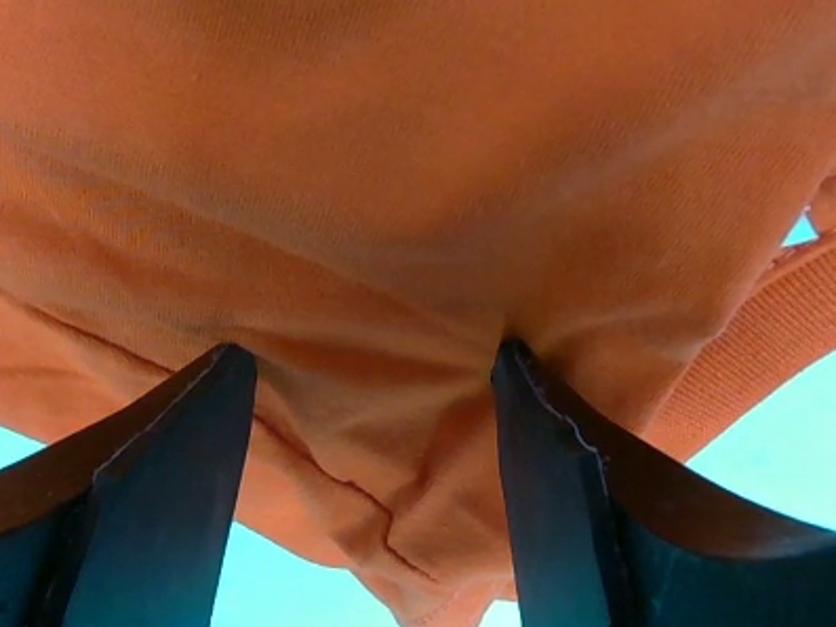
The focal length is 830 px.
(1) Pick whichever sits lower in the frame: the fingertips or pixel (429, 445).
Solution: pixel (429, 445)
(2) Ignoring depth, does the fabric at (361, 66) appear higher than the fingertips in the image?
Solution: yes
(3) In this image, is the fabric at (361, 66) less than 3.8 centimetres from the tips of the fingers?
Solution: no
